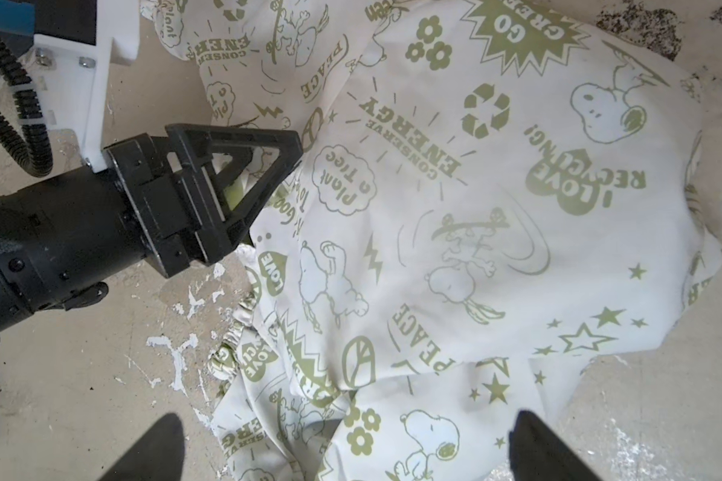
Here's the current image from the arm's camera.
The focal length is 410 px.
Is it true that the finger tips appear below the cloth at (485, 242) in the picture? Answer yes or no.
Yes.
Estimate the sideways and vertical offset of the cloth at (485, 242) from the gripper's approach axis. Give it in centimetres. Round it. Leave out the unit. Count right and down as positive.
(8, 3)
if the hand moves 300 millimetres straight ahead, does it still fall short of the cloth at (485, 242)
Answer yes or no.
No.
